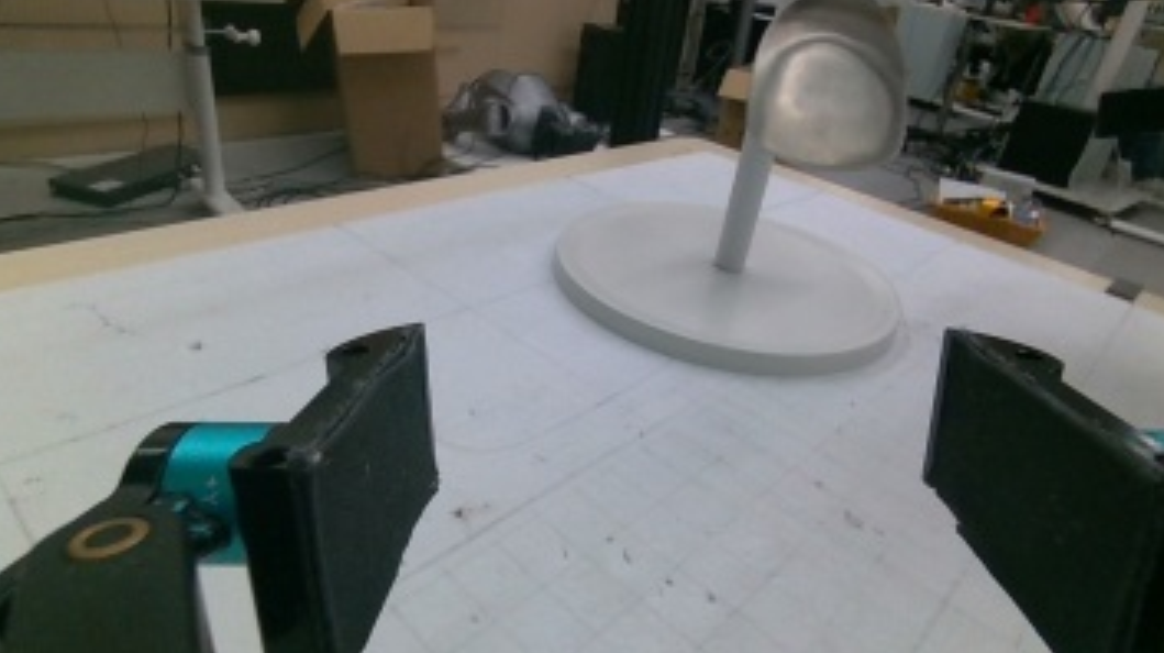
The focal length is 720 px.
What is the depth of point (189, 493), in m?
0.075
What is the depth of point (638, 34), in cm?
160.7
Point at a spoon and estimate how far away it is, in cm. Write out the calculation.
Pixel: (826, 120)
Opposite edges: (760, 54), (898, 54)
Size in the image = 898 - 760 = 138 px
Actual size ≈ 6.9 cm
Depth = focal length × actual size / size in the image = 720 × 6.9 / 138 = 36.0 cm
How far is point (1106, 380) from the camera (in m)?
0.403
